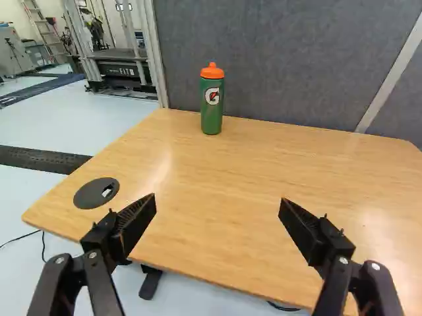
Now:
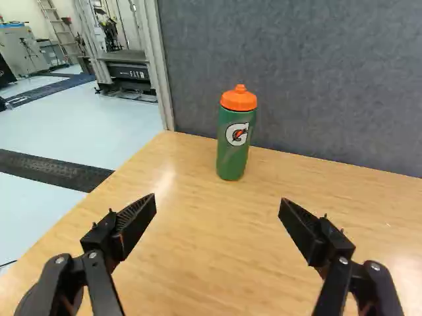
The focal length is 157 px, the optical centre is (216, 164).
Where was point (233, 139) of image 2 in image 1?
[210, 100]
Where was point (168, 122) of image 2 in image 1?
[163, 101]
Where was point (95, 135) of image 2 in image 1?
[90, 129]
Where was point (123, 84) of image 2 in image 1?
[113, 82]
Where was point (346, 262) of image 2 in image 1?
on the gripper
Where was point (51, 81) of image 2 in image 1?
[39, 81]
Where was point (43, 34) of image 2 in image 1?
[27, 34]
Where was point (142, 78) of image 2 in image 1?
[132, 74]
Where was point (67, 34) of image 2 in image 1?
[52, 34]
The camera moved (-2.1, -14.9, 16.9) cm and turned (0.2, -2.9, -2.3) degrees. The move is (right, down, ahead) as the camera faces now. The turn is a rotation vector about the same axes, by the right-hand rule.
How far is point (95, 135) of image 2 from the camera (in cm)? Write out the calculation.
Same point in image 1: (90, 129)
Lens distortion: small
Without the rotation = (90, 129) rotated by (-0.2, 2.9, 2.3) degrees = (104, 126)
Shift in x = 104 - 95 = 9 px, too small to triangulate
Estimated depth ≈ 187.5 cm
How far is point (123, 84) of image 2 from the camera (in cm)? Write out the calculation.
Same point in image 1: (113, 82)
Lens distortion: small
Without the rotation = (113, 82) rotated by (-0.2, 2.9, 2.3) degrees = (127, 81)
Shift in x = 127 - 123 = 4 px, too small to triangulate
Estimated depth ≈ 266.1 cm
